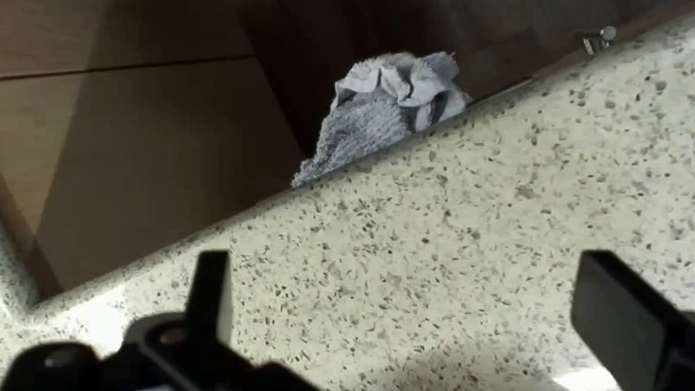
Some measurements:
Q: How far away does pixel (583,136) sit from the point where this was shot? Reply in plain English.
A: Pixel (583,136) lies at roughly 31.9 centimeters from the camera.
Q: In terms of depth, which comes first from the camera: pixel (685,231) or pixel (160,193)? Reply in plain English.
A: Of pixel (685,231) and pixel (160,193), the shallower in depth is pixel (685,231).
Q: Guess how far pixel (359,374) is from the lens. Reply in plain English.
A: Seen from the camera, pixel (359,374) lies at a depth of 37.6 centimeters.
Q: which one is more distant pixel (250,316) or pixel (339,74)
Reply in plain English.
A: Of pixel (250,316) and pixel (339,74), the one farther from the camera is pixel (339,74).
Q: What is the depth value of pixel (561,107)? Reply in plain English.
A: The camera sees pixel (561,107) at a depth of 31.8 centimeters.
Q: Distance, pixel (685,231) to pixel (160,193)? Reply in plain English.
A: In the real scene, pixel (685,231) and pixel (160,193) are separated by 51.8 centimeters, point to point.
